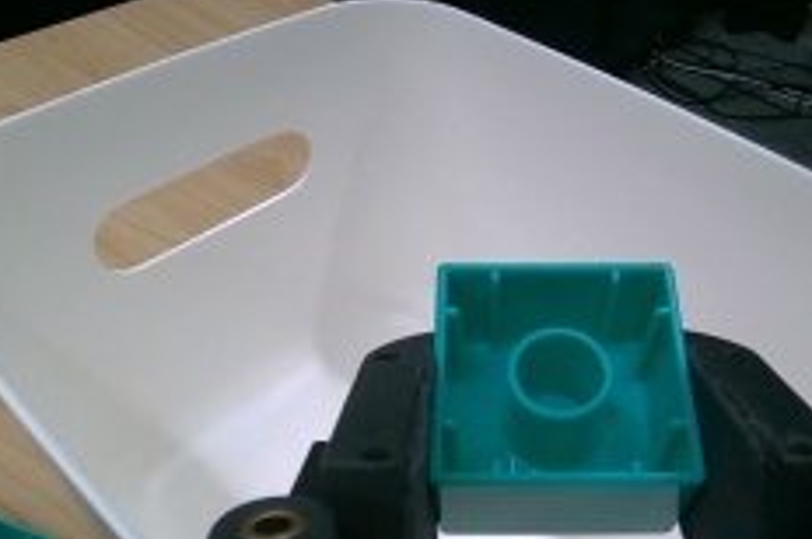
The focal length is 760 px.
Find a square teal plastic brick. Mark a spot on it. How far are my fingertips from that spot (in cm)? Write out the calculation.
Where the fingertips would meet: pixel (552, 384), depth ~ 11.2 cm
Square teal plastic brick: pixel (568, 456), depth ~ 9.6 cm
Ahead = object depth - fingertip depth = 9.6 - 11.2 = -1.6 cm
Right of the fingertips ~ 0.1 cm
Down from the fingertips ~ 0.8 cm
Distance = sqrt(ahead**2 + right**2 + down**2) = sqrt((-1.6)**2 + 0.1**2 + 0.8**2) = 1.8 cm
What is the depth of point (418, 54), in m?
0.268
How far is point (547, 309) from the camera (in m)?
0.109
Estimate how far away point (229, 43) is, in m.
0.229
